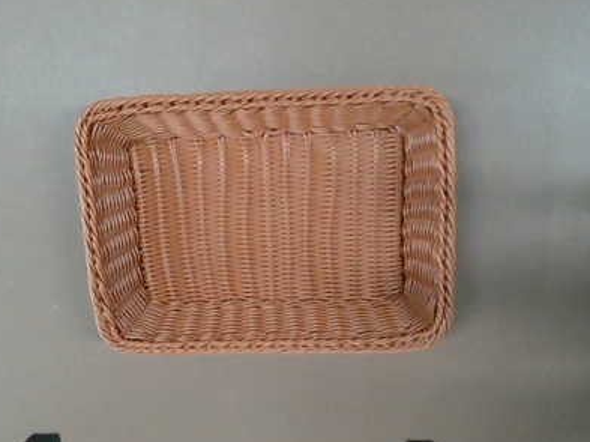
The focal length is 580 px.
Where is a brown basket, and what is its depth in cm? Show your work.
Position in the image: (257, 221)
Edges: (84, 223), (453, 217)
Size in the image = √((453 − 84)² + (223 − 217)²) = 369 px
True size ≈ 34.3 cm
Depth = focal length × true size / size in the image = 580 × 34.3 / 369 = 53.9 cm
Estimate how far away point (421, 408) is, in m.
0.631
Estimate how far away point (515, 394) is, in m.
0.622
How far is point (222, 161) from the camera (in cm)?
58.6
